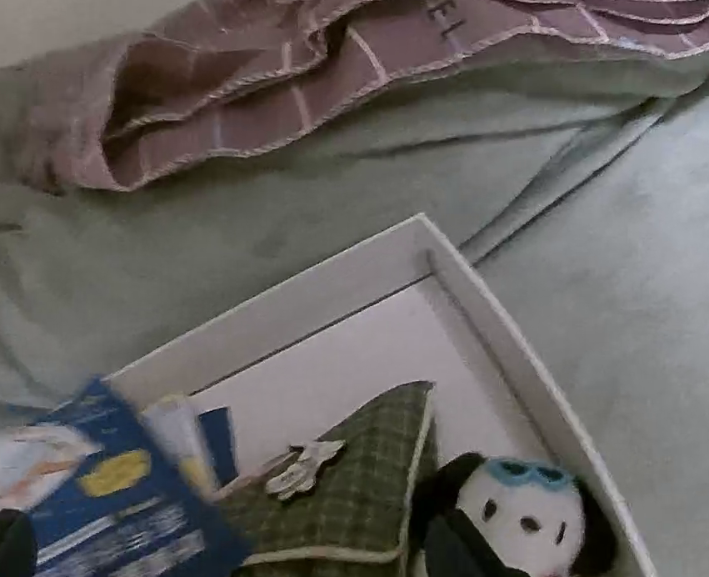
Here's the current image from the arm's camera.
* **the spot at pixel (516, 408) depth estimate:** 0.19 m
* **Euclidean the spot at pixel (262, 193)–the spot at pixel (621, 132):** 0.22 m
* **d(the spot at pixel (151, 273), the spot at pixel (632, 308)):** 0.23 m
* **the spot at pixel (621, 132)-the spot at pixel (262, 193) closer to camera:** the spot at pixel (262, 193)
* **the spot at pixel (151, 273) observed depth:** 0.23 m
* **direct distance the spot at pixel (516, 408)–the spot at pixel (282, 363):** 0.11 m
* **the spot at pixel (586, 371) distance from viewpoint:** 0.20 m
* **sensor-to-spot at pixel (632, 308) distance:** 0.21 m
